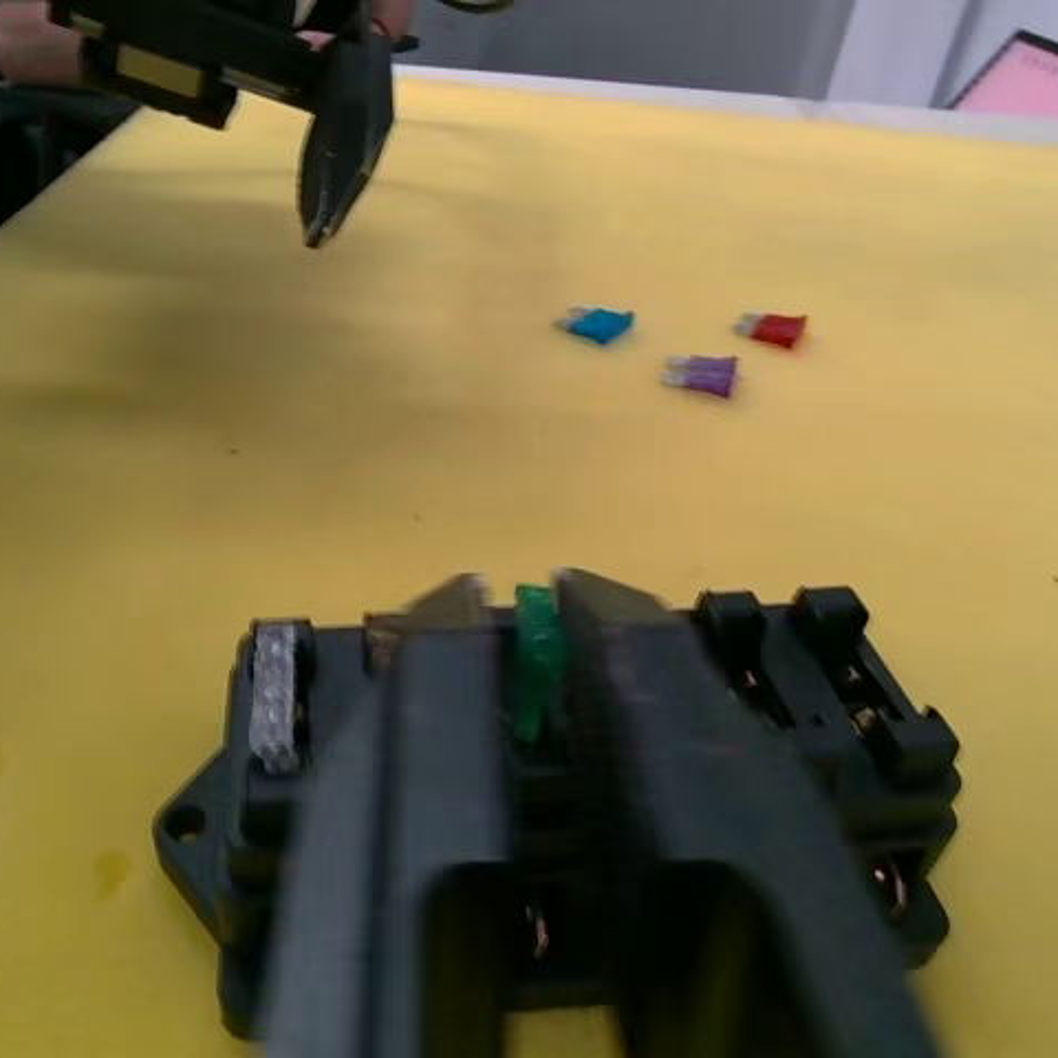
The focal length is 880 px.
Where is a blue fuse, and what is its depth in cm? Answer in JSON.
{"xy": [602, 325], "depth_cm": 24.6}
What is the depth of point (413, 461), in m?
0.19
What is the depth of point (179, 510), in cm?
17.4
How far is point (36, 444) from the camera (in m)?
0.19
